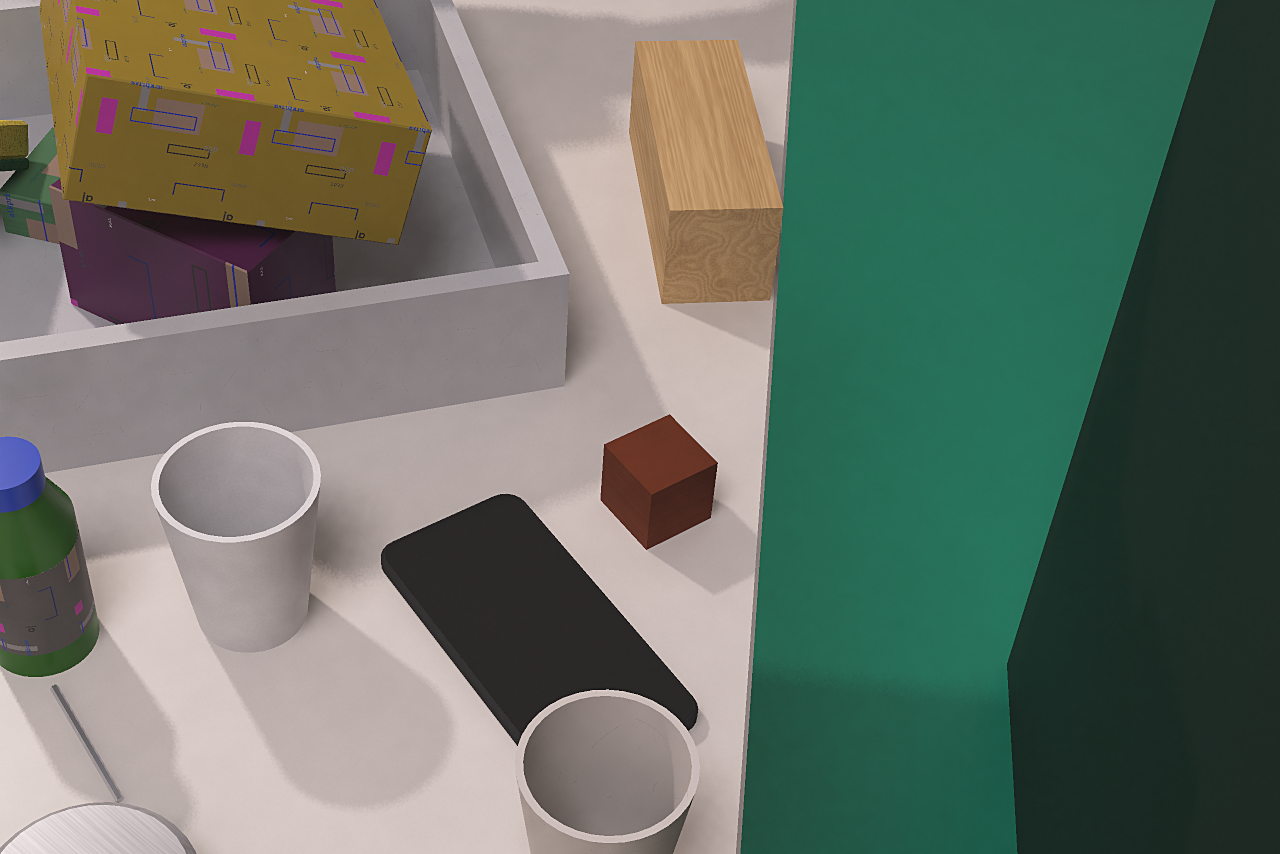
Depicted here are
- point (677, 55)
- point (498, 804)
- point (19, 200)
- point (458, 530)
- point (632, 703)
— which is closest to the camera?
point (632, 703)

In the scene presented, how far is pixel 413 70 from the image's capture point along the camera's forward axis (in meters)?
1.159

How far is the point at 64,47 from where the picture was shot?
35.58 inches

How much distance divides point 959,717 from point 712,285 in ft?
2.626

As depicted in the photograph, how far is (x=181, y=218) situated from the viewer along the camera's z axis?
924mm

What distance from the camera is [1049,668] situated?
1.556m

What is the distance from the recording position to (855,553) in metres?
1.835

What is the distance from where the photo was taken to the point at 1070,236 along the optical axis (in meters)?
2.207

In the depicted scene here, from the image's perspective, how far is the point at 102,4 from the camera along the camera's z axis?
891mm

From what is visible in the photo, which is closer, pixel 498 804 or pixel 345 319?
pixel 498 804

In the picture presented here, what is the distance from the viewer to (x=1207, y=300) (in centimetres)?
119.5

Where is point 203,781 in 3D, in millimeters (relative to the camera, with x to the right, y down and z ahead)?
(-181, 147, 791)

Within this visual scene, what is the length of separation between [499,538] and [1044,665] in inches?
31.96

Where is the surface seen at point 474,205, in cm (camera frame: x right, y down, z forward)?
(-9.2, -12.3, 106.0)

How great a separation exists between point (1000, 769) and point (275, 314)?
0.981 metres

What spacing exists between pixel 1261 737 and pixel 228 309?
570mm

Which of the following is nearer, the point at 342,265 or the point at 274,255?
the point at 274,255
